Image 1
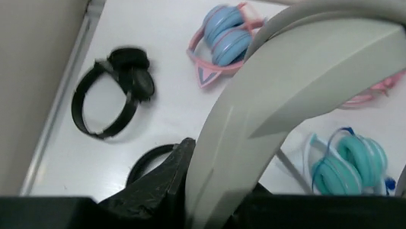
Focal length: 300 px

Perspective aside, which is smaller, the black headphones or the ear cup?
ear cup
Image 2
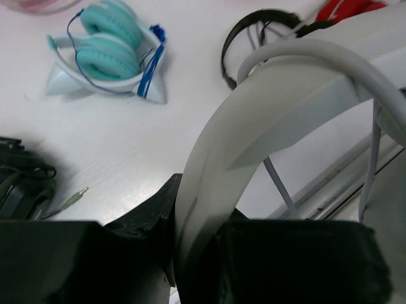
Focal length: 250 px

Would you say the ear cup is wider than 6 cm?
Yes
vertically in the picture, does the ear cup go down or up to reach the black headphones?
down
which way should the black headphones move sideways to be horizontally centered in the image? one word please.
right
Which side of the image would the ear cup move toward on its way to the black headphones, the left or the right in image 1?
left
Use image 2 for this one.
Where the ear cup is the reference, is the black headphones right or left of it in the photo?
left
